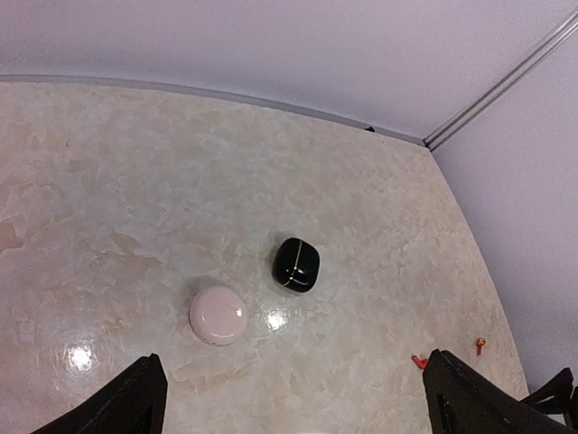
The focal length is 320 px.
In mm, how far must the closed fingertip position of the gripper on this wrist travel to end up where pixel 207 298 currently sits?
167

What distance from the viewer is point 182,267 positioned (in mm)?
267

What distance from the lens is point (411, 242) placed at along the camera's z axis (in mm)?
469

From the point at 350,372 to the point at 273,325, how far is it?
3.93 inches

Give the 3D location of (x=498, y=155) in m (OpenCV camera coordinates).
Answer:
(0.490, -0.145, 0.629)

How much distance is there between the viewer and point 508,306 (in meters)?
0.608

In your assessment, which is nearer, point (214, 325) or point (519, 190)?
point (214, 325)

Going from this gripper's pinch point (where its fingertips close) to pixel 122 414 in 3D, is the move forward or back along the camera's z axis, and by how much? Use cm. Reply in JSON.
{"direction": "back", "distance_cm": 2.6}

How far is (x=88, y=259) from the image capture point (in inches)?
8.78

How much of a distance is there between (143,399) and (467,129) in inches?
32.63

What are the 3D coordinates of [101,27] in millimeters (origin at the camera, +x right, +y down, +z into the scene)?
(-216, -218, 276)

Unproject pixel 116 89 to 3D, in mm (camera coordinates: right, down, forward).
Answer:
(-203, -150, 316)

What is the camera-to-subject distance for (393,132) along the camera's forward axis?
26.52 inches

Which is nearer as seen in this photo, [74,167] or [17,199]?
[17,199]

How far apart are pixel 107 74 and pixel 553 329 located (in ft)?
3.099

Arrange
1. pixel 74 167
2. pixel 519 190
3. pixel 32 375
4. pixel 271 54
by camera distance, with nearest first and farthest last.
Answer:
pixel 32 375, pixel 74 167, pixel 271 54, pixel 519 190

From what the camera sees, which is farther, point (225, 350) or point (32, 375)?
point (225, 350)

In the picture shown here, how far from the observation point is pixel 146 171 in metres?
0.292

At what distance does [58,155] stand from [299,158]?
29.4 cm

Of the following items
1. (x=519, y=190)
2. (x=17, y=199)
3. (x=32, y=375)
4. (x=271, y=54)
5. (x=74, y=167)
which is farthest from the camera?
(x=519, y=190)

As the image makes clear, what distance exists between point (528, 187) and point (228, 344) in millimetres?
691

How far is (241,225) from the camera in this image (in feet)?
1.057

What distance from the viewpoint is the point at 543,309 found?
536 millimetres

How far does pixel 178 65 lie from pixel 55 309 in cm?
32.7

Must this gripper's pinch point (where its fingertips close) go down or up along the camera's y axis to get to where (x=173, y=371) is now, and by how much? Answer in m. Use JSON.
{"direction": "down", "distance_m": 0.068}

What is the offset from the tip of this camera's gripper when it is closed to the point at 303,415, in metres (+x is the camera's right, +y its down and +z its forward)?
(0.011, 0.128, 0.157)

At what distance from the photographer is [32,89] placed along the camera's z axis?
0.253 metres
